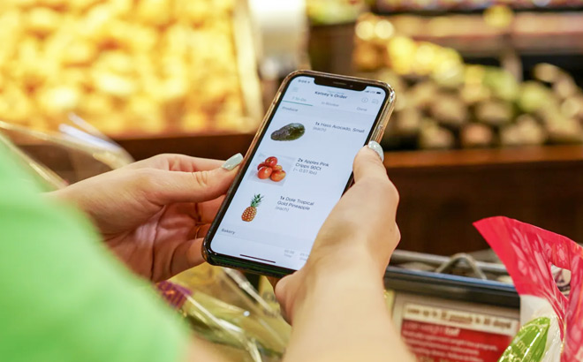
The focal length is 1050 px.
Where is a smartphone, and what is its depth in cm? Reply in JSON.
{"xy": [296, 171], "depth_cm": 62.3}
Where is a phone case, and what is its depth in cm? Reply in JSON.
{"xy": [255, 143], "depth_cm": 64.3}
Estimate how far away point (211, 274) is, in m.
0.723
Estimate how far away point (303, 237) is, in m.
0.598
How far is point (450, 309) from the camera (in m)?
0.655
